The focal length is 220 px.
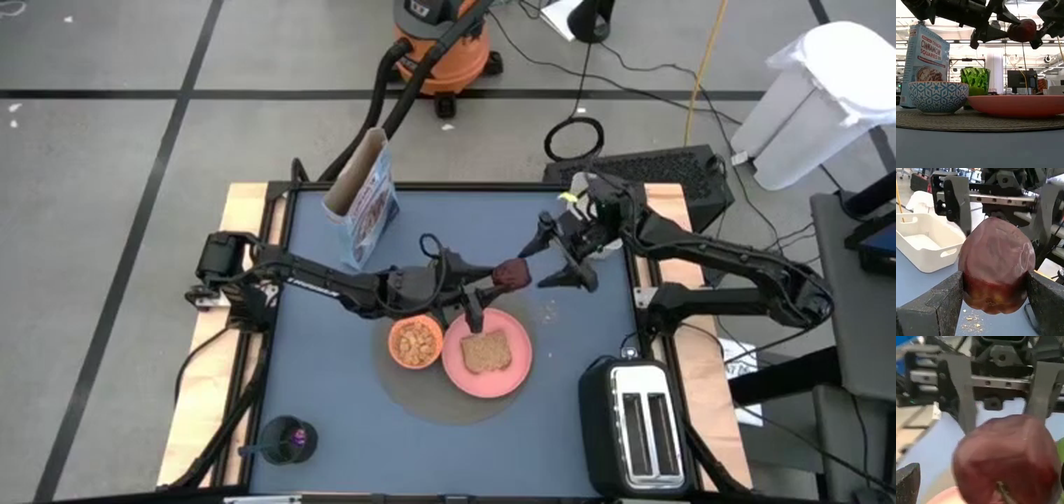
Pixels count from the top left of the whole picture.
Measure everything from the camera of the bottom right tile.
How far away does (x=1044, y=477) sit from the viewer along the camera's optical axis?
0.10 metres

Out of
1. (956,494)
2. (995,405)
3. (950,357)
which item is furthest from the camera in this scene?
(956,494)

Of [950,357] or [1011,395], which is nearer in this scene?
[950,357]

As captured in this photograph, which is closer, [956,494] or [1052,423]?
[956,494]

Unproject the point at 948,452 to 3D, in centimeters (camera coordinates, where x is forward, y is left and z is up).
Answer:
(54.1, 8.2, -8.3)

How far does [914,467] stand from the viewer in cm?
9.6

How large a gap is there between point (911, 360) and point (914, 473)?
14.9cm

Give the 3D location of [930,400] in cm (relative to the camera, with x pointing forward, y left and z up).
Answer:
(24.0, 5.6, 2.2)

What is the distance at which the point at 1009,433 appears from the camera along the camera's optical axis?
0.11 meters

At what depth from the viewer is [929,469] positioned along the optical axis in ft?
1.63

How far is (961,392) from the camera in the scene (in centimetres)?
18.0

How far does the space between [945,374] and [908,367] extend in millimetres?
42

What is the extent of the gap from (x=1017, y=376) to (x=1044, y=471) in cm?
14.0

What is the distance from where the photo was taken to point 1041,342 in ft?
1.91

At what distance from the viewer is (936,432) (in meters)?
0.65

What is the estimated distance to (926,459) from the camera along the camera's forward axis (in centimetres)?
53.6

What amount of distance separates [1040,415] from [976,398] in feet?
0.28
